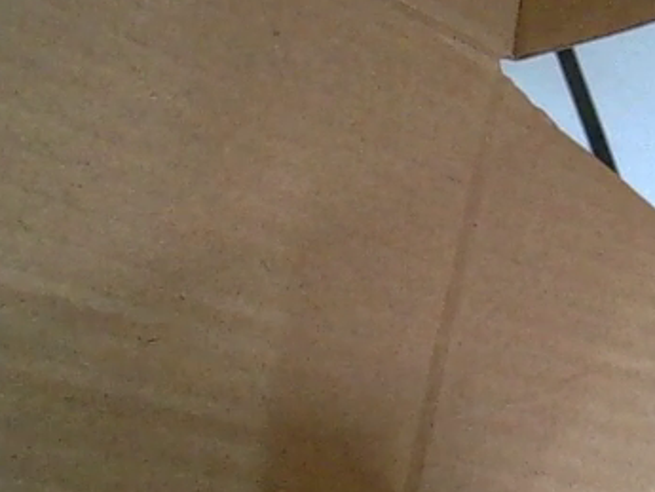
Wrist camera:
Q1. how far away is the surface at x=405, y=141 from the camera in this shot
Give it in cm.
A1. 10.5 cm

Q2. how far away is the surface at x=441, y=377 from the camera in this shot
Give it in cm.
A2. 10.0 cm

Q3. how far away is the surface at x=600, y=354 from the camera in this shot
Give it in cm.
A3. 11.0 cm

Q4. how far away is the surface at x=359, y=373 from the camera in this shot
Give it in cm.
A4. 9.6 cm

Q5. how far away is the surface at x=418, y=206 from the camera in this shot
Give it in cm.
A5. 10.4 cm

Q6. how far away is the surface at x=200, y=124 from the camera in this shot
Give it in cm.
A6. 9.6 cm

